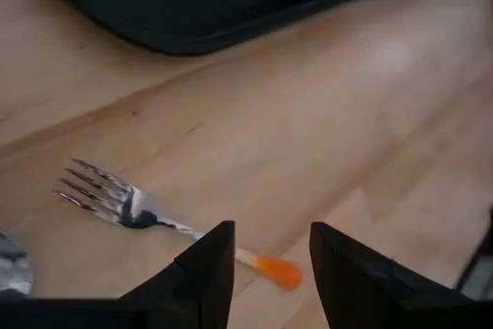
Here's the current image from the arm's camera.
1. Would a gripper entering from the left border of the photo reach the fork at pixel 125,207 sooner than one entering from the right border?
yes
2. To come at the fork at pixel 125,207 from its side facing the gripper, should you approach it from its right or left, in the camera's view?
right
